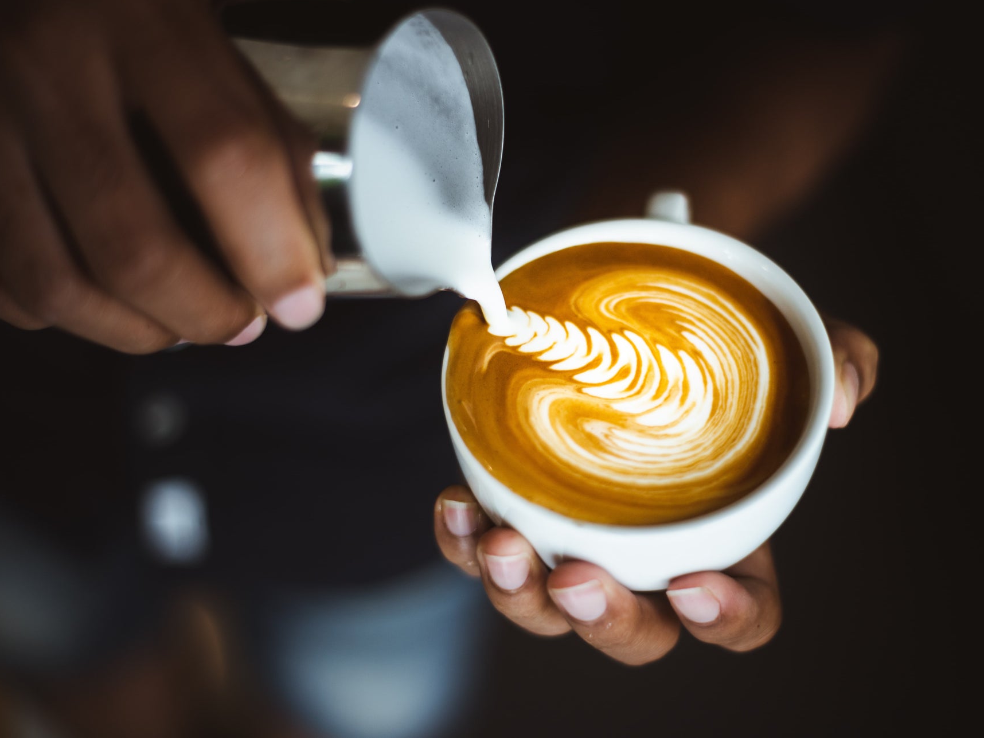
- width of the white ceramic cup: 0.102 m.
